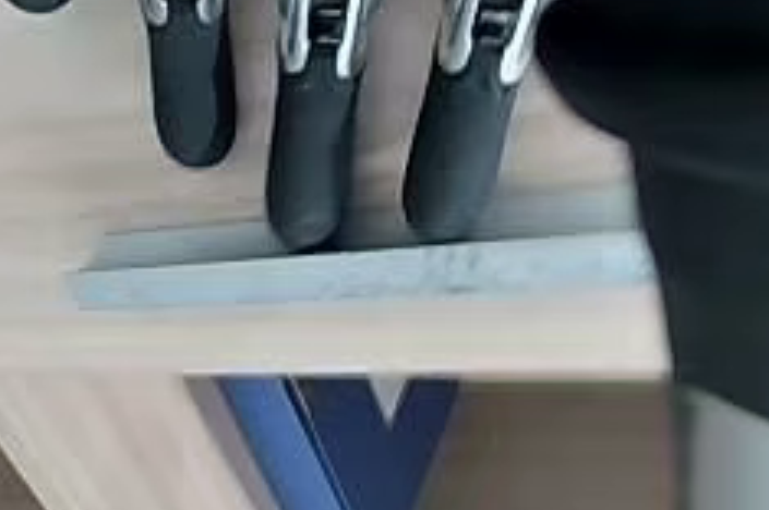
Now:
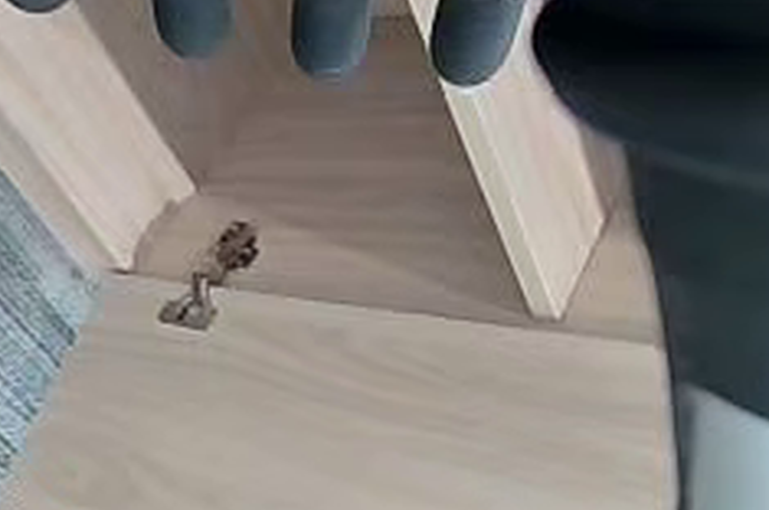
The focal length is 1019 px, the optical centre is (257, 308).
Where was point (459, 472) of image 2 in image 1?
out of view
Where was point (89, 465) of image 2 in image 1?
out of view
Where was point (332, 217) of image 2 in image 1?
out of view
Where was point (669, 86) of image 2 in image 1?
on the gripper
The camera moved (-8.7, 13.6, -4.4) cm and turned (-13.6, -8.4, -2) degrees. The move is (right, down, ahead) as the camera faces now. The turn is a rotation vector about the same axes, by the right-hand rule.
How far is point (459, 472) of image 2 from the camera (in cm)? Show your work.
Same point in image 1: out of view, so can't triangulate
Depth: about 61.5 cm
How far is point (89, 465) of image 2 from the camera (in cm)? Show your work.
Same point in image 1: out of view, so can't triangulate
Depth: about 76.7 cm
